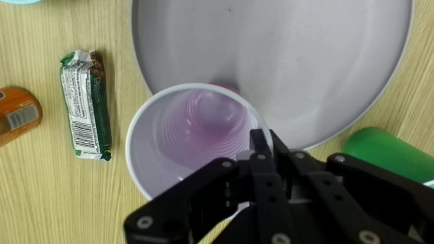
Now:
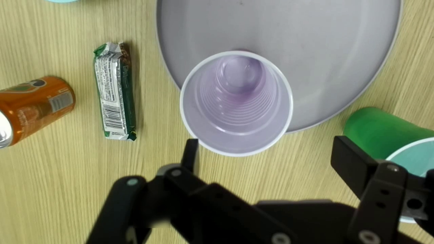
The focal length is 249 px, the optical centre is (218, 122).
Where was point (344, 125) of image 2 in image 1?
[344, 146]
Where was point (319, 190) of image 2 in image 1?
hidden
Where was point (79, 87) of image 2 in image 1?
[46, 99]
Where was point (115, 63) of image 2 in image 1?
[84, 75]
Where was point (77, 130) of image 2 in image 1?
[45, 147]
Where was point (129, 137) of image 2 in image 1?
[102, 157]
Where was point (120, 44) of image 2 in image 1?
[91, 53]
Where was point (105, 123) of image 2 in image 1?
[75, 141]
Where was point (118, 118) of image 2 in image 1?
[90, 136]
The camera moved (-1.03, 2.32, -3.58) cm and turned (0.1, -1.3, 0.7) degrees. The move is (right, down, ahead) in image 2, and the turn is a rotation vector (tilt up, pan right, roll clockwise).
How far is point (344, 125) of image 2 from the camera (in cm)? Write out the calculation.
Match in image 1: (344, 146)
Lens distortion: small
Without the rotation = (344, 146) rotated by (-0.1, 1.3, -0.7) degrees = (351, 145)
Disparity in y = 145 − 125 = 20 px
Pixels from centre = 145 − 122 = 23 px
Depth = (focal length × move down − pixels from centre × move ahead) ÷ disparity = (249 × 2.32 − 23 × (-3.58)) ÷ 20 = (577.68 − (-82.34)) ÷ 20 = 660.02 ÷ 20 = 33.0 cm
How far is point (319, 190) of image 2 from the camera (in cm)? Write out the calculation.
Match in image 1: hidden, so can't triangulate
Depth ≈ 36.9 cm
